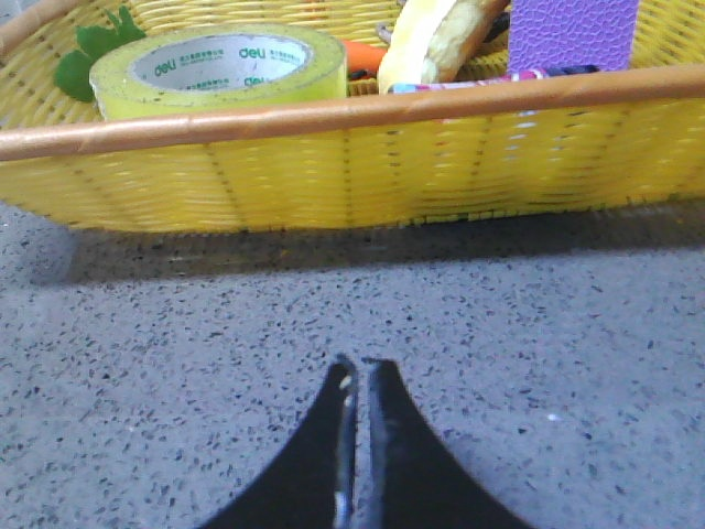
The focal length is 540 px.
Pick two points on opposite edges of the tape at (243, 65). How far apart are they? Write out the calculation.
Real size ≈ 10.7 cm
Edge pixels: (90, 80), (344, 55)
Size in pixels = √((344 - 90)² + (80 - 55)²) = 255 px
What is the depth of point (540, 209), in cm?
22.2
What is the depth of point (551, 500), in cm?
13.9
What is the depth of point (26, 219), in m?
0.25
